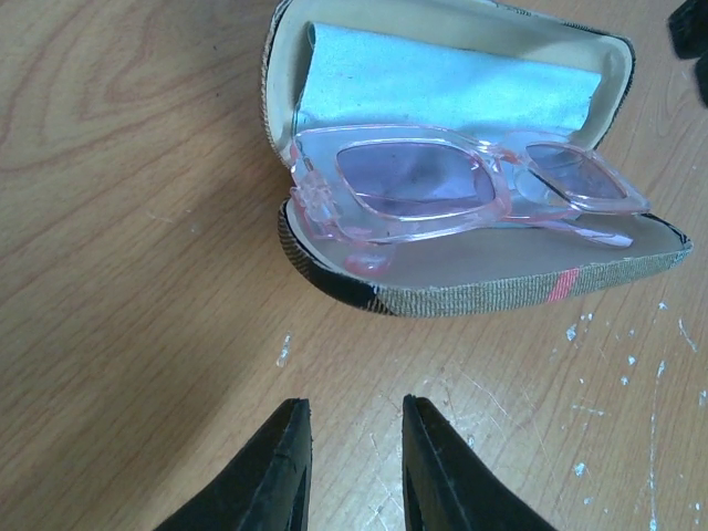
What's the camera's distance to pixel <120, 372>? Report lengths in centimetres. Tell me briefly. Roughly 11.0 centimeters.
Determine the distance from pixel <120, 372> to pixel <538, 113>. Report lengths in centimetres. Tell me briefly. Just about 17.4 centimeters.
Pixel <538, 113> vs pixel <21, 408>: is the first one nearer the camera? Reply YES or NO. NO
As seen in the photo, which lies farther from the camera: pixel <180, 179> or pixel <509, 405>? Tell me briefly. That's pixel <509, 405>.
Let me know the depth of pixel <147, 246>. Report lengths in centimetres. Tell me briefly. About 11.9 centimeters from the camera.
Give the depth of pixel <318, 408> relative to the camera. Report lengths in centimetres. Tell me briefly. Roughly 13.1 centimeters from the viewpoint.
